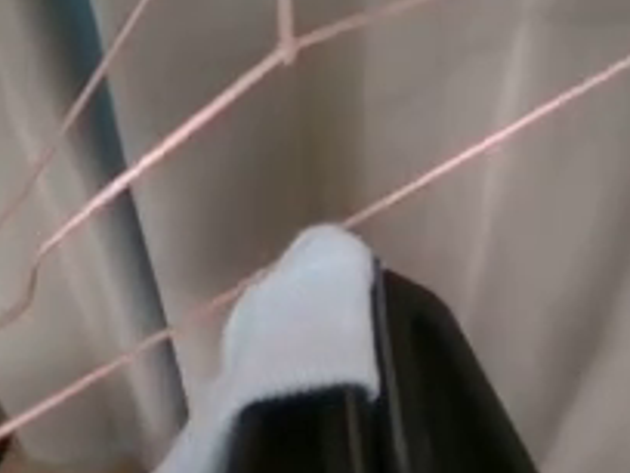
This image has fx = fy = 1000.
In camera coordinates, the point at x=174, y=44 has a depth of 0.652 m.
The camera sees the point at x=257, y=1 at a depth of 0.645 m.
The point at x=137, y=208 appears at a camera distance of 0.772 m.
The straight-line distance between the point at x=115, y=279 and the point at x=452, y=115 is 0.378 m.
